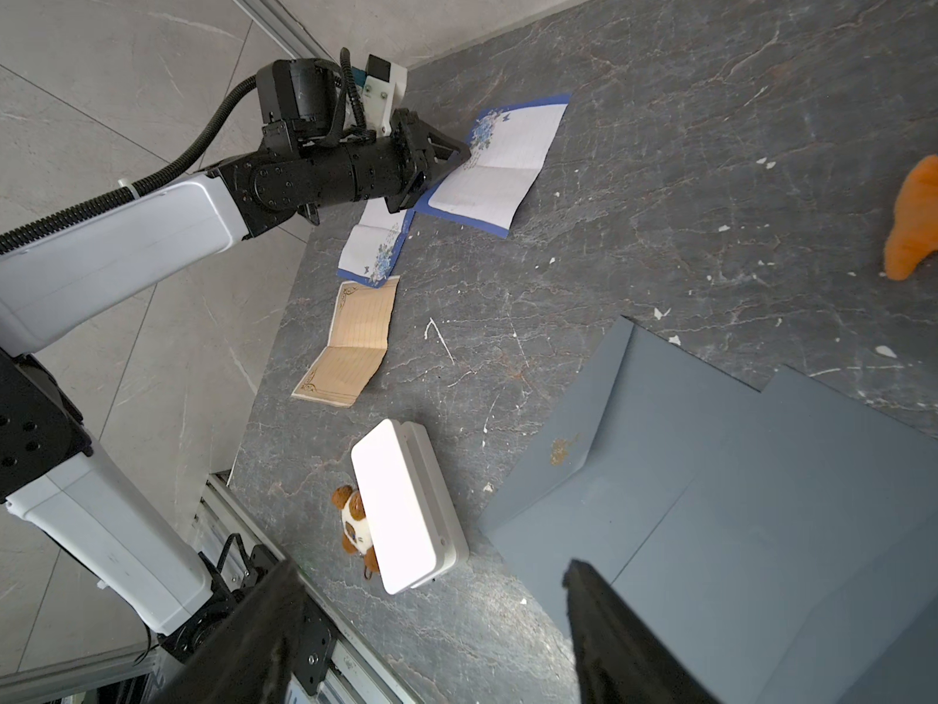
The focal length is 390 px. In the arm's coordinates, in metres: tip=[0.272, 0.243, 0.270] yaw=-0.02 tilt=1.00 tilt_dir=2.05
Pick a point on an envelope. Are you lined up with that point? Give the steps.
Envelope: at (809, 544)
Where the gripper would land if it went straight down: (651, 540)
Error right in the image ≈ 0.086 m
Error up in the image ≈ 0.002 m
Image right, in the arm's axes = (cos(yaw), sin(yaw)) = (cos(-0.02), sin(-0.02)) = (1.000, -0.020)
Image up, in the arm's axes = (-sin(yaw), cos(yaw)) = (0.020, 1.000)
Move = error right × image right + error up × image up = 0.086 × (1.000, -0.020) + 0.002 × (0.020, 1.000) = (0.086, 0.000) m
Target = tip + move = (0.272, 0.243) + (0.086, 0.000) = (0.358, 0.243) m
Length of the move = √(0.086² + 0.000²) = 0.086 m
Lined up (within 0.02 m)? 0.086 ≥ 0.02, so no
